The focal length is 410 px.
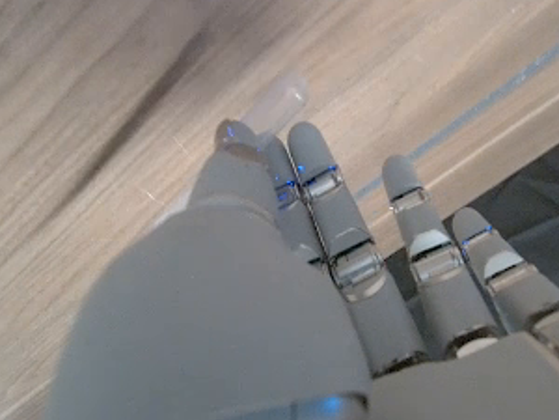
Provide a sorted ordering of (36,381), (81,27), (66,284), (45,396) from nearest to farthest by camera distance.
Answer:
(81,27)
(66,284)
(36,381)
(45,396)

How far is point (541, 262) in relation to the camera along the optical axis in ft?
1.700

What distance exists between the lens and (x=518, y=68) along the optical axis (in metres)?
0.320

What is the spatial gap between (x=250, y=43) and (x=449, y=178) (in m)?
0.328

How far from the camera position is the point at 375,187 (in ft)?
1.286

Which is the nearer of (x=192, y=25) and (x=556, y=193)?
(x=192, y=25)

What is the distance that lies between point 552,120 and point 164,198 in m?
0.432

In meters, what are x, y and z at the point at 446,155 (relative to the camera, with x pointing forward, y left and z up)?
(0.404, -0.170, 0.050)

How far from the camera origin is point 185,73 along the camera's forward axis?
20.6 centimetres

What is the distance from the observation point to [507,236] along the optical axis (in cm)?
54.6

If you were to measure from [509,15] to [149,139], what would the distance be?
23.1 cm

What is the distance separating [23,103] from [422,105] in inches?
9.50

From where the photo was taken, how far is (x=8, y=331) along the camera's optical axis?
13.07 inches

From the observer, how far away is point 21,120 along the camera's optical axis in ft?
0.638

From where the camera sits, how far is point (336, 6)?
206mm

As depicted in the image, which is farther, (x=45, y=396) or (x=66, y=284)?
(x=45, y=396)

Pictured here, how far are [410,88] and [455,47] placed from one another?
0.119ft

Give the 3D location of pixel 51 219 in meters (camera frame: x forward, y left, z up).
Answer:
(0.251, 0.120, -0.007)

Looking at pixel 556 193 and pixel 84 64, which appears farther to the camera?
pixel 556 193

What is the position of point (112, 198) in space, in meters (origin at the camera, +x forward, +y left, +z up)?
(0.257, 0.091, 0.004)

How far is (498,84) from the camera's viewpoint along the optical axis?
0.329 meters

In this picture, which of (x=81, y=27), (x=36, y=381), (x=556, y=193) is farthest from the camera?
(x=556, y=193)

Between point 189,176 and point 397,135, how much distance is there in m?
0.166
